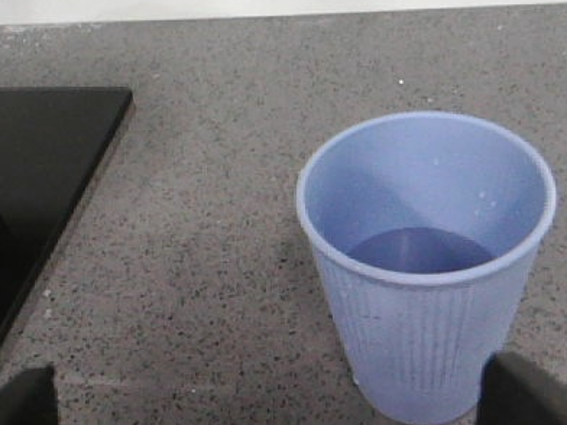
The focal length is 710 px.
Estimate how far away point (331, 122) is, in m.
0.435
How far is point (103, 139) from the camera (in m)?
0.441
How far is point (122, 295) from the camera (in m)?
0.357
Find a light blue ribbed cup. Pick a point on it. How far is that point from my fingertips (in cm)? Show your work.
Where the fingertips would meet: at (275, 411), depth ~ 11.7 cm
Light blue ribbed cup: at (428, 172), depth ~ 26.9 cm
Ahead = object depth - fingertip depth = 26.9 - 11.7 = 15.2 cm
Right of the fingertips ~ 5.9 cm
Down from the fingertips ~ -4.9 cm
Straight-line distance = sqrt(ahead**2 + right**2 + down**2) = sqrt(15.2**2 + 5.9**2 + (-4.9)**2) = 17.0 cm
